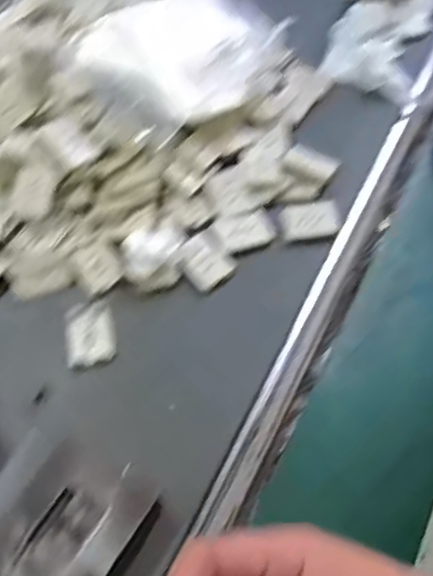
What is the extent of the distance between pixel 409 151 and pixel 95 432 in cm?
35.2

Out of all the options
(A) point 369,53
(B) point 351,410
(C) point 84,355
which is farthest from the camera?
(A) point 369,53

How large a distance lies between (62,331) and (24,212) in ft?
0.308

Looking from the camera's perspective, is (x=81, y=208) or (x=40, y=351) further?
(x=81, y=208)

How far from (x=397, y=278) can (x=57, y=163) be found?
0.868 feet

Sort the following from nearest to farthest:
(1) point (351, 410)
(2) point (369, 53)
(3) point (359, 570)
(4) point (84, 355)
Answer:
(3) point (359, 570)
(4) point (84, 355)
(1) point (351, 410)
(2) point (369, 53)

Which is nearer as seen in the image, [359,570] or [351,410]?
[359,570]

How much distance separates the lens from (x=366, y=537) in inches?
18.32

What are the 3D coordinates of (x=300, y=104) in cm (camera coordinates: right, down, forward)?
(6.7, -14.4, 53.4)

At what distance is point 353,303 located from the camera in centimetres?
50.4

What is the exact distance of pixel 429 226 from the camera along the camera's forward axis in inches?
20.77

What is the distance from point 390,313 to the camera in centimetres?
49.6

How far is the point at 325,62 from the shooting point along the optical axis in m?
0.577

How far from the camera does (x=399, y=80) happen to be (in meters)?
0.551

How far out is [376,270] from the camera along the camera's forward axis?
51.5cm

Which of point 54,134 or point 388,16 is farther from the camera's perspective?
point 388,16

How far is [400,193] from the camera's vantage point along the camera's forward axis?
55.5cm

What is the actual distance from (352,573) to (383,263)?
31.6 cm

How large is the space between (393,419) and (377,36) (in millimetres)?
321

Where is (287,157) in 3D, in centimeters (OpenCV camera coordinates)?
(5.3, -9.7, 50.5)

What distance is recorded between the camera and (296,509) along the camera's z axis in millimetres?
475

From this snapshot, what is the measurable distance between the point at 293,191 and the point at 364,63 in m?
0.136

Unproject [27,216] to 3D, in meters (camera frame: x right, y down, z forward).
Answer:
(-0.130, -0.048, 0.469)
